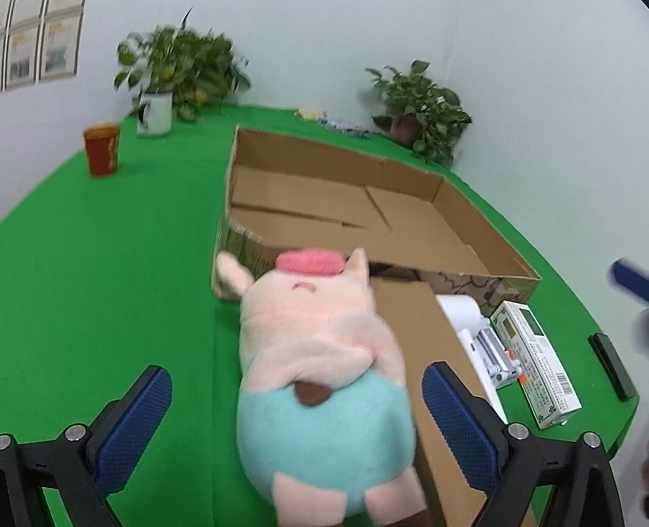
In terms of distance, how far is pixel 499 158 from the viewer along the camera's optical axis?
91.0 cm

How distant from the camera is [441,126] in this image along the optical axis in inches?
41.68

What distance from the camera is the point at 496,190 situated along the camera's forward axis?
929mm

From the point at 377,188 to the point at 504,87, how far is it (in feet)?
2.501

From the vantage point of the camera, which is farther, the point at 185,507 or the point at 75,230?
the point at 75,230

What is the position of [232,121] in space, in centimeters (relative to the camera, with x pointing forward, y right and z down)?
(90.2, -29.3, -47.2)

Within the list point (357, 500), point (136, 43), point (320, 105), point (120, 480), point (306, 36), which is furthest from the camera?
point (320, 105)

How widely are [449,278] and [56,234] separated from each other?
1.741ft

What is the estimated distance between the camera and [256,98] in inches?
44.64

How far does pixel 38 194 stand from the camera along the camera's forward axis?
1.193 feet

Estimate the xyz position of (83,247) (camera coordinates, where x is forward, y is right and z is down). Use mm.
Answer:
(311, -315, -25)

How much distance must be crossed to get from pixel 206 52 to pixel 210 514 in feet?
3.729

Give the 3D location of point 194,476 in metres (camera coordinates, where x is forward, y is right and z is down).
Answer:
(0.175, -0.094, 0.160)

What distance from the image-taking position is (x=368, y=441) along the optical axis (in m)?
0.124

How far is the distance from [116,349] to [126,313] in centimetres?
4.5

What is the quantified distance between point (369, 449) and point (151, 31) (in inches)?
55.95

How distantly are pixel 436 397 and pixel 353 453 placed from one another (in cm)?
4.9

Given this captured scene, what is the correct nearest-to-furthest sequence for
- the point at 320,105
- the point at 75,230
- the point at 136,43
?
1. the point at 75,230
2. the point at 136,43
3. the point at 320,105

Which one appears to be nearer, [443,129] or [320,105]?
[443,129]

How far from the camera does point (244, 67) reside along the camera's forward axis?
1037 millimetres

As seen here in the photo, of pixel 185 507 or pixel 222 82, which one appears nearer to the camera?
pixel 185 507

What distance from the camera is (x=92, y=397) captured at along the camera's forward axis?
18.7cm

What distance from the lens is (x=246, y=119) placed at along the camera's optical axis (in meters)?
0.955
